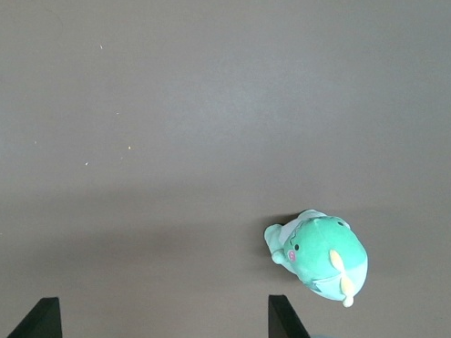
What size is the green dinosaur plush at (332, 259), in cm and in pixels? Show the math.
Physical span ≈ 14.7 cm
Edges: (286, 224), (364, 283)
Span in pixels = √((364 - 286)² + (283 - 224)²) = 98 px
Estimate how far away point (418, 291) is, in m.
0.633
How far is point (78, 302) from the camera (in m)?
0.649
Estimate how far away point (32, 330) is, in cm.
12.4
